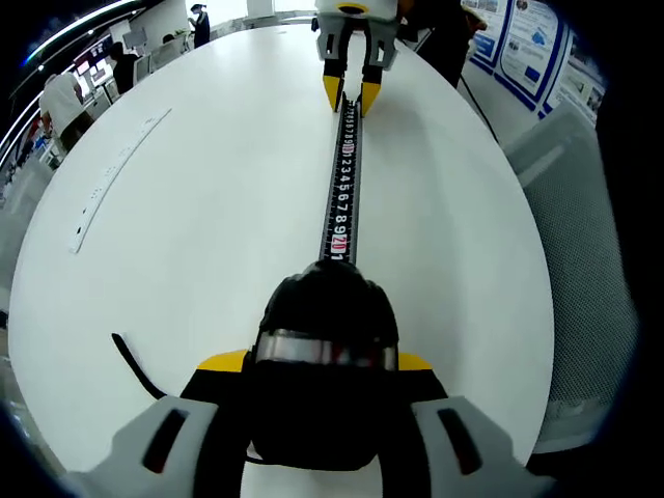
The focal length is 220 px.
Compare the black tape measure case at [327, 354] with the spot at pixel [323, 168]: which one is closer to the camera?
The black tape measure case at [327, 354]
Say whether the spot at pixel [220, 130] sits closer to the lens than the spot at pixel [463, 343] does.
No
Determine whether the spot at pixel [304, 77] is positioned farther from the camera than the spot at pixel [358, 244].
Yes
